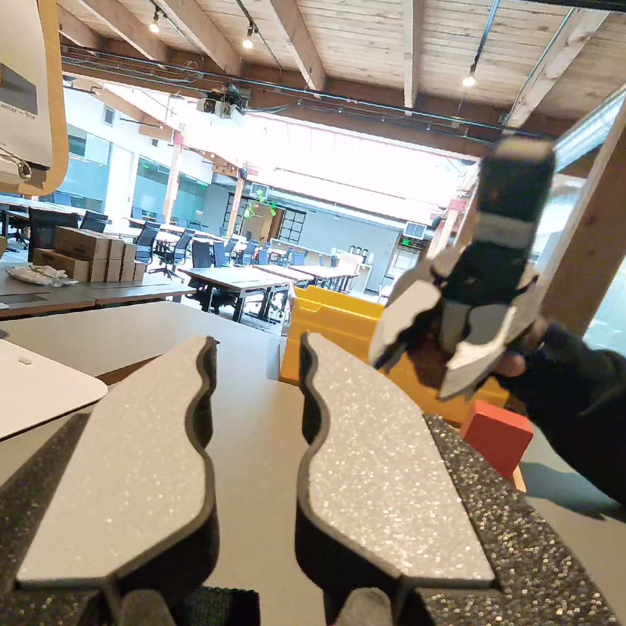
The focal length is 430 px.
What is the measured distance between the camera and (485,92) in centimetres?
569.3

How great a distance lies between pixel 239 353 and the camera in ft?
1.921

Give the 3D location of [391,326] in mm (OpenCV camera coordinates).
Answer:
(53, 13, 318)

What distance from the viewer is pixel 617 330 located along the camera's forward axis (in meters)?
4.216

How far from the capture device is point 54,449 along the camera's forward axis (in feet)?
0.247

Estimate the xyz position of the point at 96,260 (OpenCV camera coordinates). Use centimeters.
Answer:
(-135.1, -30.8, 257.3)

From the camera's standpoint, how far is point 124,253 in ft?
9.248

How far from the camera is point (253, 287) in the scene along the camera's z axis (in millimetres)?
4255

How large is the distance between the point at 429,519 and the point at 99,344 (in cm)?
46.8

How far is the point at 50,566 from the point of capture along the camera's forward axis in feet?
0.178

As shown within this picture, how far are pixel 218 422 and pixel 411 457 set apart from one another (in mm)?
302

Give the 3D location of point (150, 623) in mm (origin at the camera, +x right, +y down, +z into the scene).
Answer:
(-21, 41, 49)

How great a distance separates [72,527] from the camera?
0.061m

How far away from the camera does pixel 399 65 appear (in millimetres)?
5522
